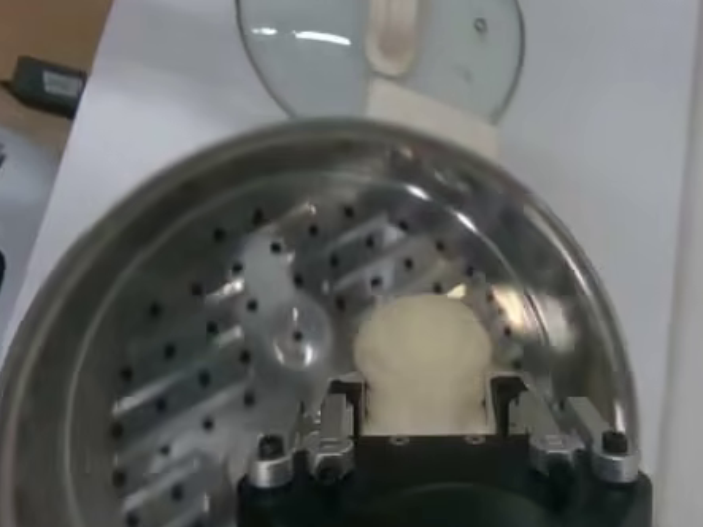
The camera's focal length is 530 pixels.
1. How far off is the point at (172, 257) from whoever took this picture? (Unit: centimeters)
30.2 cm.
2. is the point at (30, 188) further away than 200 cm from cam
No.
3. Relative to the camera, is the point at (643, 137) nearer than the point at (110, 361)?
No.
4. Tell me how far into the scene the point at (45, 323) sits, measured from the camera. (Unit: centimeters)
22.8 cm.
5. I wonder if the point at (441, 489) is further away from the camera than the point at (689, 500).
No.
